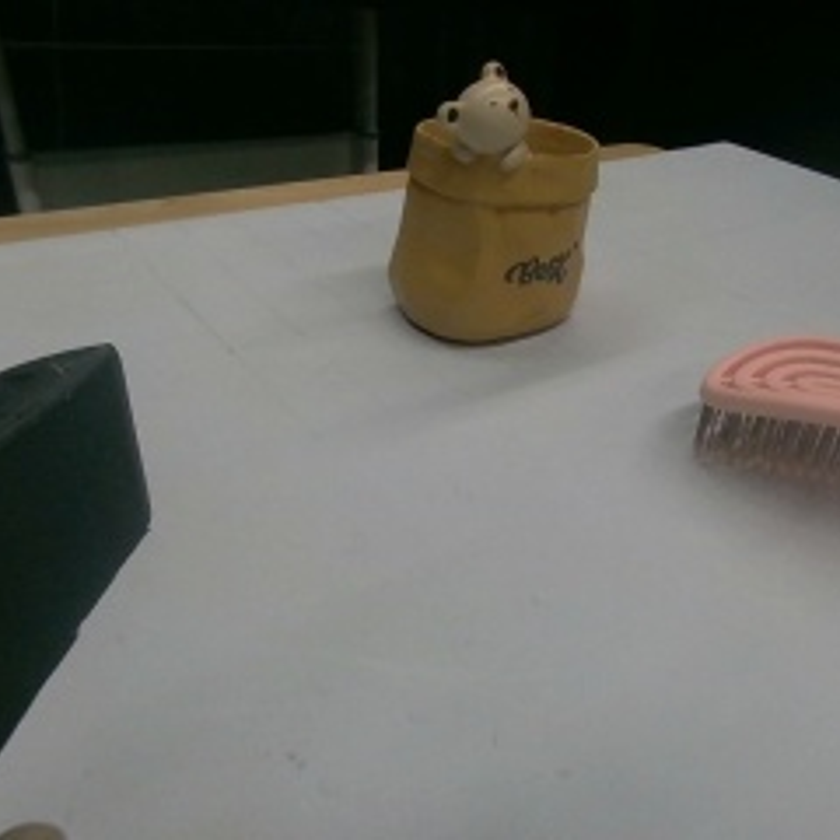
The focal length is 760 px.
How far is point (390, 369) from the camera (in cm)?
29.6
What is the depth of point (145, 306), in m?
0.322
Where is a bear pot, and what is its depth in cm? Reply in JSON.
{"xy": [495, 229], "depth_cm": 29.0}
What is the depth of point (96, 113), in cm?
151.0
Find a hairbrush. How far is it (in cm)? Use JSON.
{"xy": [810, 386], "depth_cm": 24.8}
